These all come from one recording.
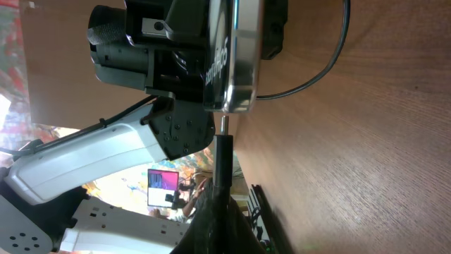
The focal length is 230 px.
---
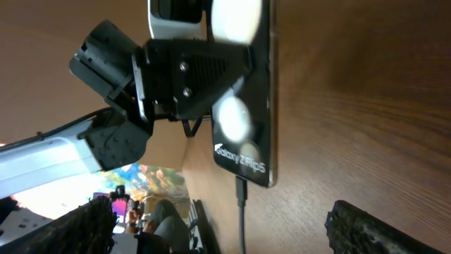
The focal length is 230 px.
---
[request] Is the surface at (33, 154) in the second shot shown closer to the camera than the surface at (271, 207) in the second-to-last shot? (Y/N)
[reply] Y.
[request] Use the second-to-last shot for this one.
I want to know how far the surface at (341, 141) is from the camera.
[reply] 30.6 cm.
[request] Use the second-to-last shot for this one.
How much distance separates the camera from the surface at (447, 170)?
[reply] 18.3 cm.
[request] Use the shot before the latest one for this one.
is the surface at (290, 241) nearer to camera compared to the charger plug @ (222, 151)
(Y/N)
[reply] N.
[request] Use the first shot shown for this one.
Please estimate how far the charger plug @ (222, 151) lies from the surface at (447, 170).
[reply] 20.4 cm.
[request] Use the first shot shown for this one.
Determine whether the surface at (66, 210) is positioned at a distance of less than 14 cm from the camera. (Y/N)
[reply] N.
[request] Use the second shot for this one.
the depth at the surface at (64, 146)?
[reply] 27.3 cm.
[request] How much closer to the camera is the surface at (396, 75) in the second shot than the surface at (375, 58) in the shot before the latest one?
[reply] 7.9 cm.
